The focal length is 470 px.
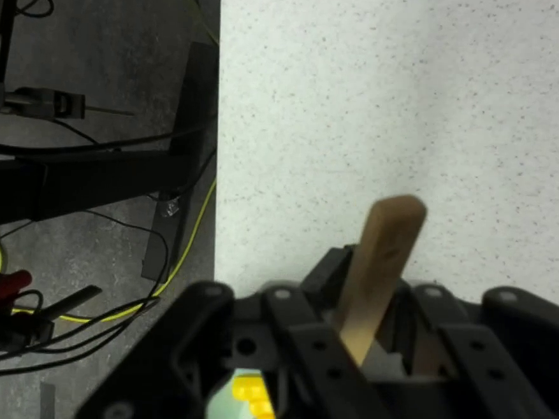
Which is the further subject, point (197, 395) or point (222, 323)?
point (222, 323)

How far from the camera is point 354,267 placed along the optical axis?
0.126 m

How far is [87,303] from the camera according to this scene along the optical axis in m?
1.219

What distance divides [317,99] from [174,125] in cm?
86.4

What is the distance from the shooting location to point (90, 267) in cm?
120.3

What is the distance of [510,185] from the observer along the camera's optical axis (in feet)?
1.008

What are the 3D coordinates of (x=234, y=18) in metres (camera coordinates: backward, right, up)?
(-0.313, -0.030, 0.128)

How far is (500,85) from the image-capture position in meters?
0.301

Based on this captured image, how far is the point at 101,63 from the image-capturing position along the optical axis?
1173 mm

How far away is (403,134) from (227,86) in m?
0.122

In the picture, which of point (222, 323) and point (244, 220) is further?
point (244, 220)

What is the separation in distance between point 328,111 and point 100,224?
3.268 feet

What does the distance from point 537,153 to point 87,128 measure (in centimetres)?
113.4

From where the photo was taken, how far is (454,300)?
4.91 inches

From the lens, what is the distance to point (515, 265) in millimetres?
312

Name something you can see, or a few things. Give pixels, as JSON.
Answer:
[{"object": "bowl", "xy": [223, 412]}]

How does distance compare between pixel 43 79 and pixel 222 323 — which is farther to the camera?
pixel 43 79

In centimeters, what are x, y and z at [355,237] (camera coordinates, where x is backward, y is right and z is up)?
(-32.2, 5.1, -1.9)
